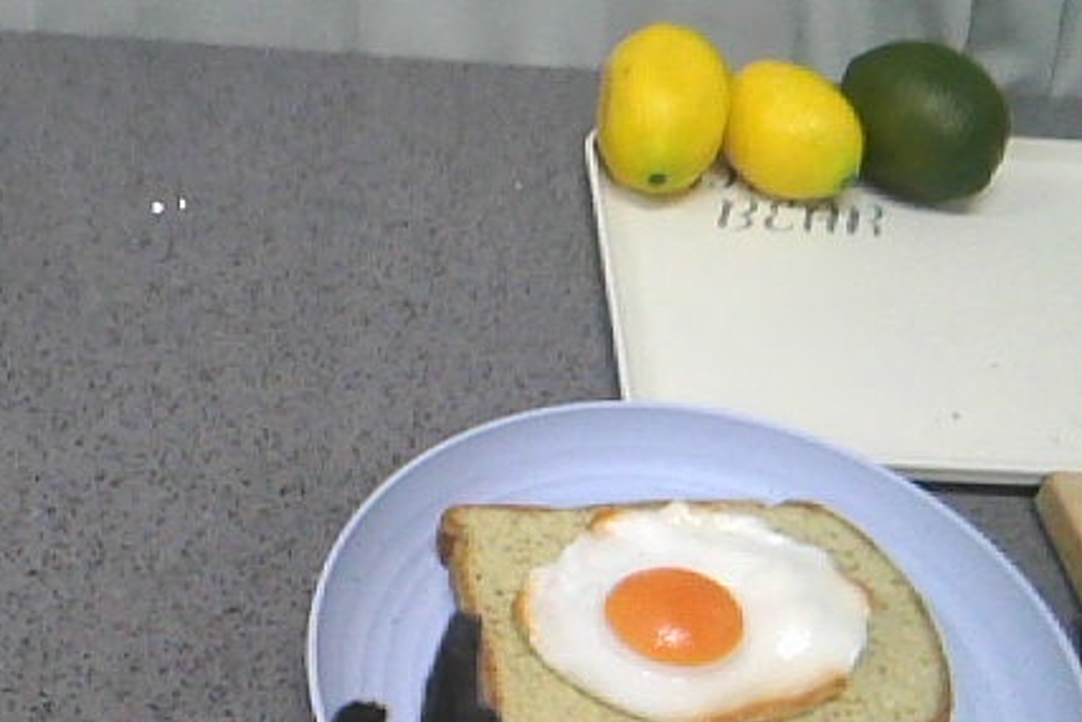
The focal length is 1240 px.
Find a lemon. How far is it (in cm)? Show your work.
Pixel: (662, 100)
Opposite edges: (657, 194), (667, 25)
Size in the image = √((667 - 657)² + (194 - 25)²) = 169 px
Physical size ≈ 7.9 cm
Distance = focal length · physical size / size in the image = 1240 · 7.9 / 169 = 58.0 cm
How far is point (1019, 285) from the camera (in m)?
0.56
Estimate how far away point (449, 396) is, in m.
0.49
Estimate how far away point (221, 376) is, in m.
0.49
